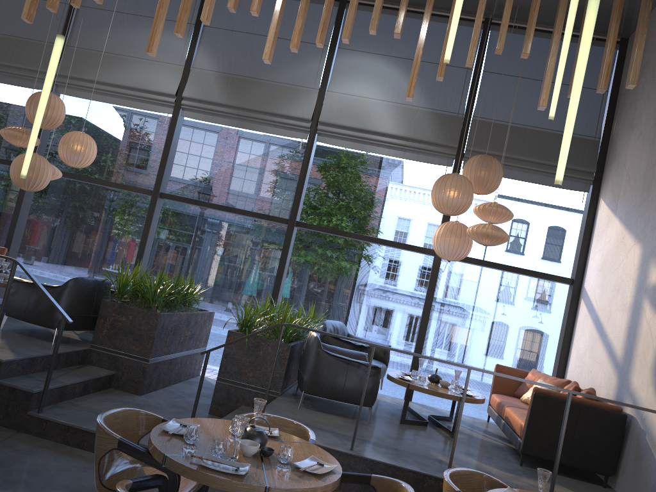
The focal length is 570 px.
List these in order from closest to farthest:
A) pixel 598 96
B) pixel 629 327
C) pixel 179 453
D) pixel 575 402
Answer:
pixel 179 453
pixel 575 402
pixel 629 327
pixel 598 96

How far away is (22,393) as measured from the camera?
189 inches

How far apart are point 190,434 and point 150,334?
329cm

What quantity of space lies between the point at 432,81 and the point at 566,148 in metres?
5.39

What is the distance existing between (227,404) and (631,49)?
674 cm

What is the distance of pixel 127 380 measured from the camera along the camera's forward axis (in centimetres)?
612

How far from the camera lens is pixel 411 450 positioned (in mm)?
4904

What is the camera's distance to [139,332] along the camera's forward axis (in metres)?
6.16

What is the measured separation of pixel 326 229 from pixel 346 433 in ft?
11.5

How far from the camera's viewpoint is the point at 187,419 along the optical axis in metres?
3.54

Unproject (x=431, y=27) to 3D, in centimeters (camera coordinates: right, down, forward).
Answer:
(146, -308, 802)

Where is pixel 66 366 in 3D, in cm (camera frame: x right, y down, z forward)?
(-269, 124, 585)

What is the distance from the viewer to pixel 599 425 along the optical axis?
5106mm

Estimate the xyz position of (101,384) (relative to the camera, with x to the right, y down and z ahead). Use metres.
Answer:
(-2.36, 1.44, 5.92)

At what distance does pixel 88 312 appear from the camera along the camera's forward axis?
6239 mm

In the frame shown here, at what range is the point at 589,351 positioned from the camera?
656cm

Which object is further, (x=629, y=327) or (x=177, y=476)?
(x=629, y=327)

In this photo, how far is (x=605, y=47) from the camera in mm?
4976

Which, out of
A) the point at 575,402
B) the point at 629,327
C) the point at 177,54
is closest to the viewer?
the point at 575,402

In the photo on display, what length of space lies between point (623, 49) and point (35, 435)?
819cm

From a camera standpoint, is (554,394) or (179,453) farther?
(554,394)

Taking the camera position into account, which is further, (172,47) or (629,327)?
(172,47)

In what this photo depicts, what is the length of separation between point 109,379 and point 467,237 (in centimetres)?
427
